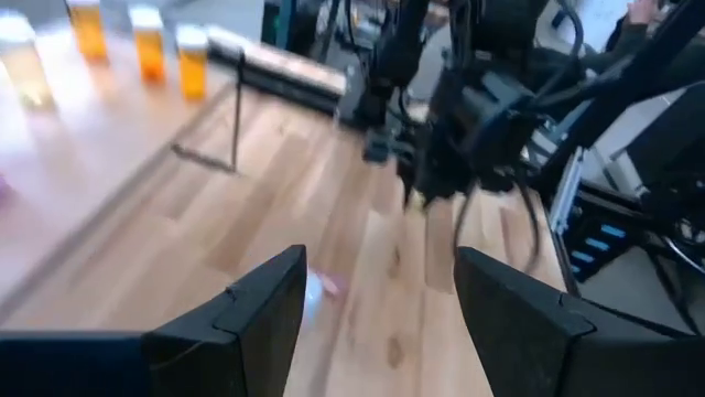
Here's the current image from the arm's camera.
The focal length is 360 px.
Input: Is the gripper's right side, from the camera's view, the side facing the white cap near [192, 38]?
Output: No.
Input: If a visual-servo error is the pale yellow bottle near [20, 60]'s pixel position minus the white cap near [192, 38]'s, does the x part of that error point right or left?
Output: Left.
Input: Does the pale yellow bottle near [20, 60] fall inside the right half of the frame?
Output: No.
